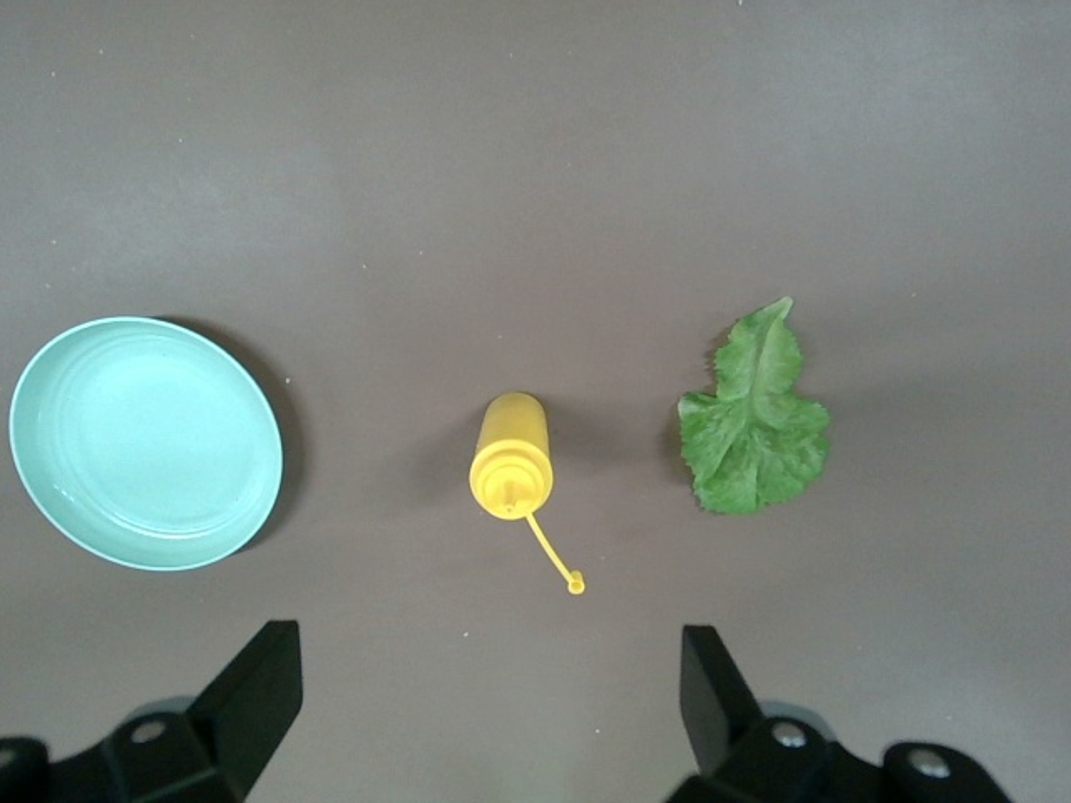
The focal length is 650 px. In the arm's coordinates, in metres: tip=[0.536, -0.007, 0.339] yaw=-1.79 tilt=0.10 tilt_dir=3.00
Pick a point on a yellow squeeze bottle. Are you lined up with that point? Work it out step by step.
Yellow squeeze bottle: at (511, 475)
Spot straight below the gripper: (517, 388)
Error right in the picture: about -0.001 m
Error up in the picture: about -0.021 m
Picture right, in the arm's axes = (cos(yaw), sin(yaw)) = (cos(-1.79), sin(-1.79)) = (-0.217, -0.976)
Picture up, in the arm's axes = (-sin(yaw), cos(yaw)) = (0.976, -0.217)
Move = error right * picture right + error up * picture up = -0.001 * (-0.217, -0.976) + (-0.021) * (0.976, -0.217) = (-0.020, 0.006) m
Target = tip + move = (0.536, -0.007) + (-0.020, 0.006) = (0.516, -0.001) m
Length of the move = sqrt((-0.020)^2 + 0.006^2) = 0.021 m
Lined up (within 0.02 m)? 0.021 >= 0.02, so no
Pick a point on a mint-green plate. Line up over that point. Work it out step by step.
Mint-green plate: at (146, 447)
Spot straight below the gripper: (517, 388)
Error right in the picture: about -0.288 m
Error up in the picture: about -0.043 m
Picture right, in the arm's axes = (cos(yaw), sin(yaw)) = (cos(-1.79), sin(-1.79)) = (-0.217, -0.976)
Picture up, in the arm's axes = (-sin(yaw), cos(yaw)) = (0.976, -0.217)
Move = error right * picture right + error up * picture up = -0.288 * (-0.217, -0.976) + (-0.043) * (0.976, -0.217) = (0.021, 0.290) m
Target = tip + move = (0.536, -0.007) + (0.021, 0.290) = (0.557, 0.283) m
Length of the move = sqrt(0.021^2 + 0.290^2) = 0.291 m
Lined up before the move (within 0.02 m)? 0.291 >= 0.02, so no
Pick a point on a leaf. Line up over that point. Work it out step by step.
Leaf: at (753, 442)
Spot straight below the gripper: (517, 388)
Error right in the picture: about 0.182 m
Error up in the picture: about -0.044 m
Picture right, in the arm's axes = (cos(yaw), sin(yaw)) = (cos(-1.79), sin(-1.79)) = (-0.217, -0.976)
Picture up, in the arm's axes = (-sin(yaw), cos(yaw)) = (0.976, -0.217)
Move = error right * picture right + error up * picture up = 0.182 * (-0.217, -0.976) + (-0.044) * (0.976, -0.217) = (-0.082, -0.168) m
Target = tip + move = (0.536, -0.007) + (-0.082, -0.168) = (0.454, -0.175) m
Length of the move = sqrt((-0.082)^2 + (-0.168)^2) = 0.187 m
Lined up before the move (within 0.02 m)? 0.187 >= 0.02, so no
